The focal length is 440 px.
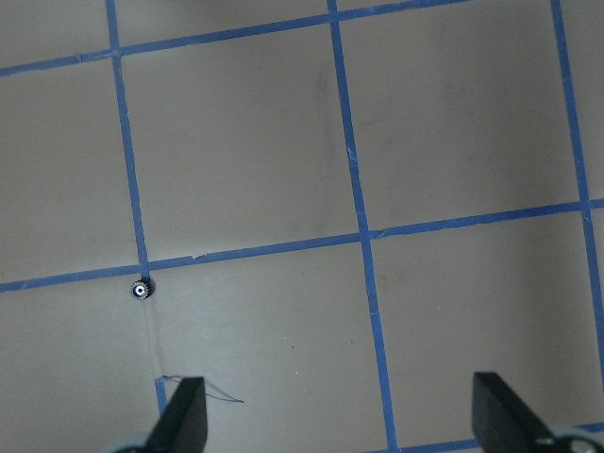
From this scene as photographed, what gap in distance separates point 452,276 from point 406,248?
0.058m

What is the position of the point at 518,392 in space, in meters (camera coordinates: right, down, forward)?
(0.232, 0.179, 0.474)

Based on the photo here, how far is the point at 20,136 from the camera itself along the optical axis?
1.603 feet

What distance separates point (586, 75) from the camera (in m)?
0.467

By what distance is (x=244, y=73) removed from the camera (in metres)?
0.479

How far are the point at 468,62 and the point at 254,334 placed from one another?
0.375 m

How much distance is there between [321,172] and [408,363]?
0.751 ft

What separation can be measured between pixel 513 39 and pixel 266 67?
10.51 inches

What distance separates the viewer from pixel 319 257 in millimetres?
479

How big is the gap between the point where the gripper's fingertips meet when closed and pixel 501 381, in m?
0.056

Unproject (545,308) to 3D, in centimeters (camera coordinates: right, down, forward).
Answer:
(26.1, 8.8, 47.2)

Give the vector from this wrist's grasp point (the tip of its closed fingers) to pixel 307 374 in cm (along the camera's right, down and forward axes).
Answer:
(-0.8, 10.4, 32.2)

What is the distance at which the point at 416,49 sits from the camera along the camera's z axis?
1.549ft

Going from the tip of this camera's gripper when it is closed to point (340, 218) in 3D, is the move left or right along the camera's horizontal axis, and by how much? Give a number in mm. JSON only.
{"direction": "right", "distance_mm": 28}

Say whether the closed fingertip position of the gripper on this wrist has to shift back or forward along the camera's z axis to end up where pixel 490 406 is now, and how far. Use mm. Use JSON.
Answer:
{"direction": "back", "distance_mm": 29}

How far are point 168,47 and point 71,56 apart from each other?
0.361 ft

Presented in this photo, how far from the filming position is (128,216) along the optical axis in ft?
1.594

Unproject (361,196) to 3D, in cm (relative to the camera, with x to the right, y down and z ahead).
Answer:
(6.3, -3.2, 47.7)

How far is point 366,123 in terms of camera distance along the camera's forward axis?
0.475 meters

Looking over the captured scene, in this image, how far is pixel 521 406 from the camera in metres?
0.121

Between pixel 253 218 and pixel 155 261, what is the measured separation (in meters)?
0.119

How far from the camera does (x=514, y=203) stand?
47.1 centimetres
